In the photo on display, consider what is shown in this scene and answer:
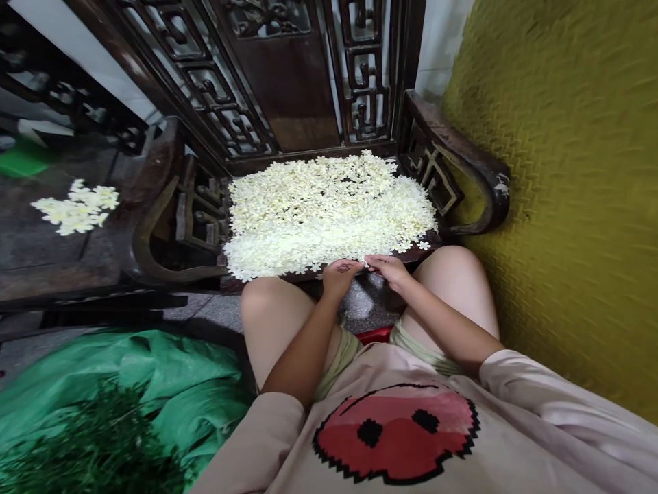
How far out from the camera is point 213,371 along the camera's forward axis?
0.50 meters

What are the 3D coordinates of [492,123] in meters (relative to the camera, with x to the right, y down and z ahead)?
(0.299, -0.303, 0.355)

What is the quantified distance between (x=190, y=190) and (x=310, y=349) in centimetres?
50.0

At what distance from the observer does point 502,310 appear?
0.41 m

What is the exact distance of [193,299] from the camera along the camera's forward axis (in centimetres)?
96.3

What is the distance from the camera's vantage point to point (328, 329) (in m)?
0.37

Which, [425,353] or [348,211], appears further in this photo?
[348,211]

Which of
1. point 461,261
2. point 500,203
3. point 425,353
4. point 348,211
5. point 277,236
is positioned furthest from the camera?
point 348,211

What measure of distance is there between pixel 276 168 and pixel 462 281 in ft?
2.07

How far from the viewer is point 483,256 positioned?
44.8cm

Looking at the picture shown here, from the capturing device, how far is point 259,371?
0.40 m

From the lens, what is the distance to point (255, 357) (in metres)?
0.40

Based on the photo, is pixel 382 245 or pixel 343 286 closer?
pixel 343 286

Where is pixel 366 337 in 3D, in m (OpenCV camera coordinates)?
(0.086, 0.277, 0.489)

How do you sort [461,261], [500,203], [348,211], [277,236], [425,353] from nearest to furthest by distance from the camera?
[500,203], [425,353], [461,261], [277,236], [348,211]

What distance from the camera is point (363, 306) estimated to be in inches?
32.26

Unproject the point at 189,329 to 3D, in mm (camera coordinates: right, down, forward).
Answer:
(-526, 422, 933)

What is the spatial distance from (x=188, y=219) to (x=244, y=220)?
0.492 feet

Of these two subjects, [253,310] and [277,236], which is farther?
[277,236]

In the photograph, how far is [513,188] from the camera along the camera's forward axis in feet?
1.04

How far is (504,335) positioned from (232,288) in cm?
64.5

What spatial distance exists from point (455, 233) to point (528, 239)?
24.0cm

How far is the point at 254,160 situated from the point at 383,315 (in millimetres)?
812
